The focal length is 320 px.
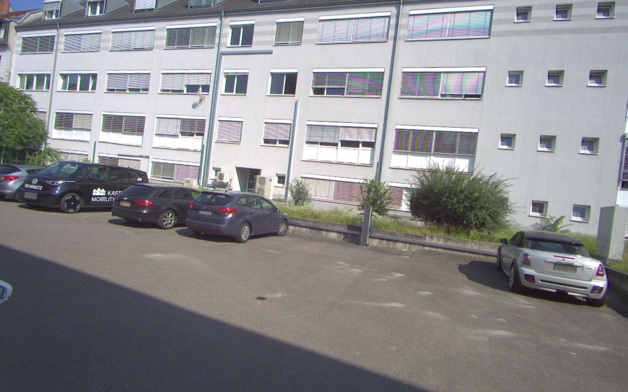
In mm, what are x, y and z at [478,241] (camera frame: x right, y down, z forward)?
(5800, 1259, 11472)

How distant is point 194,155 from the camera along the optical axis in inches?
864

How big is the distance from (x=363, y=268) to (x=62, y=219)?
9.60m

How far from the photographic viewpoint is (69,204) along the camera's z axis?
11.7 metres

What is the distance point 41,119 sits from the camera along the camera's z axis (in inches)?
1060

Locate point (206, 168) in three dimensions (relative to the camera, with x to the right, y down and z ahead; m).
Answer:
(-7.26, -2.33, 21.48)

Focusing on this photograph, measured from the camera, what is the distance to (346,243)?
12.3 m

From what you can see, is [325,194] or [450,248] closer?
[450,248]

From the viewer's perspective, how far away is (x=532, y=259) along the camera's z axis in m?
7.23

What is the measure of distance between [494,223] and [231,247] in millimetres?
9776

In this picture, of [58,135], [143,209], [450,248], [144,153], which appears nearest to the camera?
[143,209]

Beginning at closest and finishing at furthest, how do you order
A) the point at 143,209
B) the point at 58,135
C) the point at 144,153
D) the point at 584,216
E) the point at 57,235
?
the point at 57,235
the point at 143,209
the point at 584,216
the point at 144,153
the point at 58,135

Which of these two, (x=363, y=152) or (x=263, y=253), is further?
(x=363, y=152)

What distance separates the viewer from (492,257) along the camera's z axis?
1131 centimetres

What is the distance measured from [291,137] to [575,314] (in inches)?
639

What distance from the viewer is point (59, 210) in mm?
12092

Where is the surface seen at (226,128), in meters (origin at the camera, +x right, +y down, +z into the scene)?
(-5.87, -4.84, 21.28)

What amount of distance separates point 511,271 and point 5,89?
106 ft

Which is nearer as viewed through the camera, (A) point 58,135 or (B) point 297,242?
(B) point 297,242

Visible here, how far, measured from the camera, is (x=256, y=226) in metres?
10.4

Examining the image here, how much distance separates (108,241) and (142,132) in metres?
20.5

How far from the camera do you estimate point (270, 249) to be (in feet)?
30.4

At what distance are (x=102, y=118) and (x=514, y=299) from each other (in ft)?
93.6
